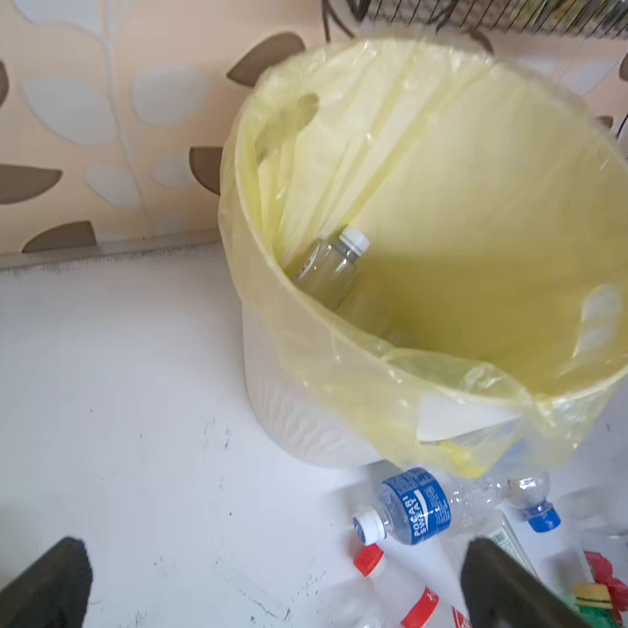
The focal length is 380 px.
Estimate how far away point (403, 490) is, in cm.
38.1
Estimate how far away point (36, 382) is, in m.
0.442
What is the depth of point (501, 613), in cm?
7.9
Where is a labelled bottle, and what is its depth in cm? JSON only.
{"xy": [326, 277], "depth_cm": 41.5}
